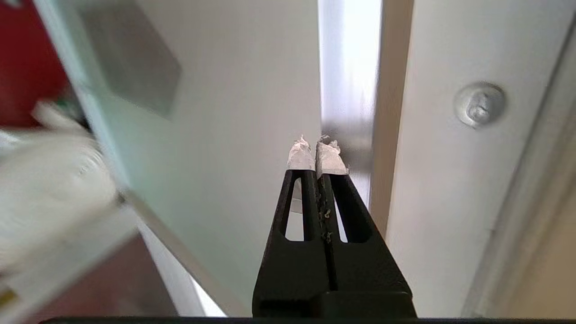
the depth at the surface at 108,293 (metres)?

0.633 metres, roughly.

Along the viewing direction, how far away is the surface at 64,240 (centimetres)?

55.0 centimetres, roughly.

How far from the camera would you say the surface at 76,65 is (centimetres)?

It's 48.1 centimetres away.

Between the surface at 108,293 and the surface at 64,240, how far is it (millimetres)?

About 164 millimetres apart.

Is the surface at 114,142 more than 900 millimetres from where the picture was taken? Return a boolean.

false

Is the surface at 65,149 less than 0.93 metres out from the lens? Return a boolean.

true

